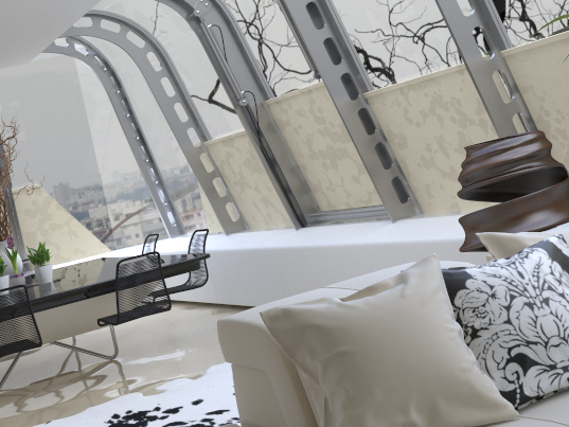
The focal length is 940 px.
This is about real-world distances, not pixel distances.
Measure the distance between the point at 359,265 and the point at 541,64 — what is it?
2.36m

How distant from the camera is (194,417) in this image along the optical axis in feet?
18.0

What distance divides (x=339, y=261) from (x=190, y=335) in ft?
5.91

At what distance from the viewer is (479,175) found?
4817mm

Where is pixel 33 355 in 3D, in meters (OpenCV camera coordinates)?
(-2.50, 1.41, 9.37)

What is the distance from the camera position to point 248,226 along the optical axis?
394 inches

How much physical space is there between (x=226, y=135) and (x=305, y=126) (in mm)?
1646

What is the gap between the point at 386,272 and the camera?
3.63 metres

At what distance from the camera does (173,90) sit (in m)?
9.95

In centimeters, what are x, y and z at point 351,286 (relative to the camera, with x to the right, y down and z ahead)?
(25, 27, 352)

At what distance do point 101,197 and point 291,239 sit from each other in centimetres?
384

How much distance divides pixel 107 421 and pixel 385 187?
8.95ft

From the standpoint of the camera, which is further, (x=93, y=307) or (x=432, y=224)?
(x=93, y=307)

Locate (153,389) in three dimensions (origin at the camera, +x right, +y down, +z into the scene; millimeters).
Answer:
(-916, 1222, 6579)

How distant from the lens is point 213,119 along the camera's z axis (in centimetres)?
953

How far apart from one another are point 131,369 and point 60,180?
4.29 meters

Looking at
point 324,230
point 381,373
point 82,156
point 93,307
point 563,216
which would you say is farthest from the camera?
point 82,156

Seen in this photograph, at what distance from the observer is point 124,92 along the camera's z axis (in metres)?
11.0

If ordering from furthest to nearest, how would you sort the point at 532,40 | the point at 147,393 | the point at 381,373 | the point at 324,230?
1. the point at 324,230
2. the point at 147,393
3. the point at 532,40
4. the point at 381,373

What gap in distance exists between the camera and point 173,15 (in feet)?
29.3

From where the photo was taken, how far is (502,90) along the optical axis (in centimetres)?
590

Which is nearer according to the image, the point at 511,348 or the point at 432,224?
the point at 511,348

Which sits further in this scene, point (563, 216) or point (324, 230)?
point (324, 230)
